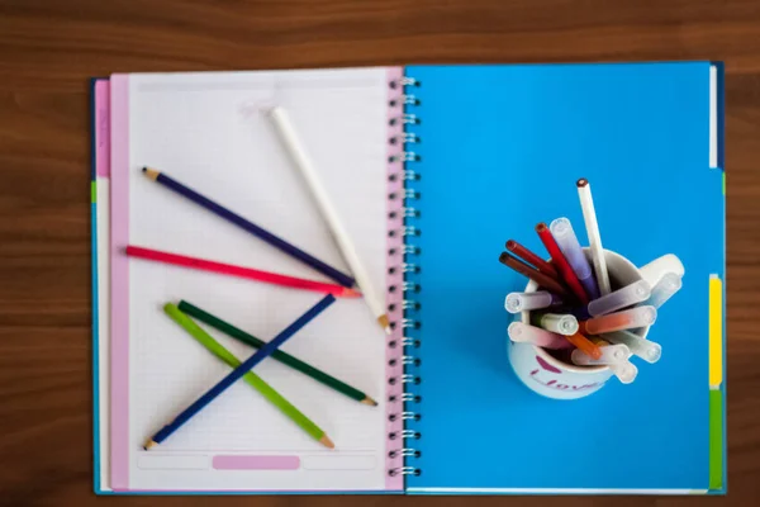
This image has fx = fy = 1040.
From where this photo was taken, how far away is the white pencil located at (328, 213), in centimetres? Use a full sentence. From where the picture was taken, the white pencil located at (328, 213) is about 74.7 cm away.
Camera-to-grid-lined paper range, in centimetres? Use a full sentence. The distance from the camera to the grid-lined paper is 75.8 cm.
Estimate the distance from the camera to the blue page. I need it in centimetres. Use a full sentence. The photo places the blue page at a depth of 74.7 cm.
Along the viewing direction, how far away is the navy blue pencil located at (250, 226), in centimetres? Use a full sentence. In camera coordinates, the navy blue pencil located at (250, 226) has a depth of 74.9 cm.
